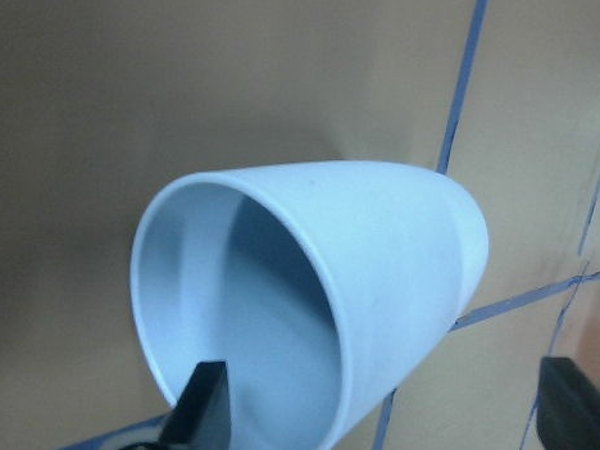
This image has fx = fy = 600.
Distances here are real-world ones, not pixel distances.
What distance separates pixel (108, 53) from pixel (136, 160)?
Approx. 1.2 inches.
At what distance from the camera does pixel (545, 185) appear?
Approx. 15.0 inches.
closer to camera: pixel (478, 405) or pixel (158, 331)?
Pixel (158, 331).
